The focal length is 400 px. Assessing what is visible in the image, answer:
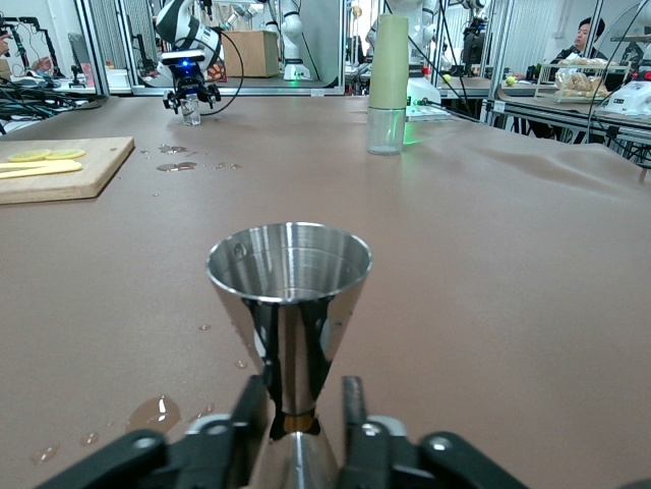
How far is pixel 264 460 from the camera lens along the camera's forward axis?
0.169m

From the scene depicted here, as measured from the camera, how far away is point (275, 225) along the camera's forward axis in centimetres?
14.1

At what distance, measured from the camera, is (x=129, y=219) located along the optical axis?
436 mm

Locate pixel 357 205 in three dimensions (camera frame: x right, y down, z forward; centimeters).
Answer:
(3.5, -5.4, 49.1)

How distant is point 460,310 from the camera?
0.290 m

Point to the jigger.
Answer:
(291, 294)

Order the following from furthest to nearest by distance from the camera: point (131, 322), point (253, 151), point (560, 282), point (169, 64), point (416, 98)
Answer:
point (416, 98) > point (169, 64) > point (253, 151) > point (560, 282) > point (131, 322)

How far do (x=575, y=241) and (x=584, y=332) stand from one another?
169mm

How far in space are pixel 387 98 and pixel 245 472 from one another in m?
0.697

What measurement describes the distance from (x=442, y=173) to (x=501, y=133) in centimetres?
45.4

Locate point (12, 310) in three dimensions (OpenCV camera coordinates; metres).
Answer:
(-0.227, 0.044, 0.280)

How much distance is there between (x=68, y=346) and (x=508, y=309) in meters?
0.301

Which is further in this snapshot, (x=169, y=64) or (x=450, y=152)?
(x=169, y=64)

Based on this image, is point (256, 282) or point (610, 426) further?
point (610, 426)

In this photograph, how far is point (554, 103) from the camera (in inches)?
69.03

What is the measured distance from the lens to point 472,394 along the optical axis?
216 mm

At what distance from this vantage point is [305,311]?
10.0cm

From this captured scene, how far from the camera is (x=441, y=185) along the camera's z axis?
1.885ft
